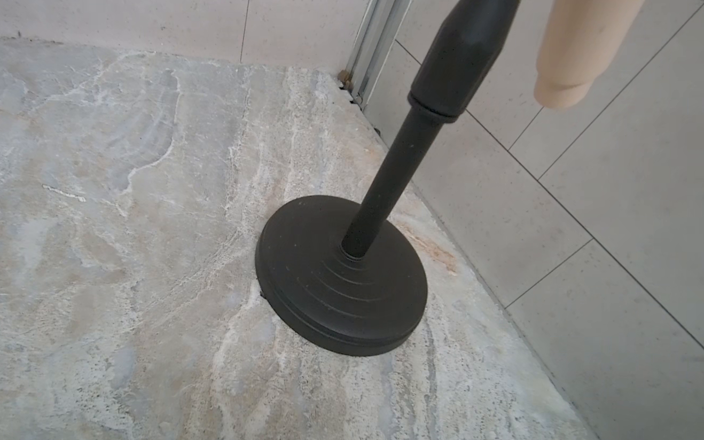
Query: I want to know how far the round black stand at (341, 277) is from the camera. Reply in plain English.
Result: Around 22.8 cm.
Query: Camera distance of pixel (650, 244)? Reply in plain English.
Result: That's 26.2 cm.
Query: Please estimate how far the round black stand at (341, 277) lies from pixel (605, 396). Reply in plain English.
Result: Looks like 19.0 cm.
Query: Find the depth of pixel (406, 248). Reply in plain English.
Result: About 27.8 cm.
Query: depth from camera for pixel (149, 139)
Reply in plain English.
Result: Looks like 27.4 cm.
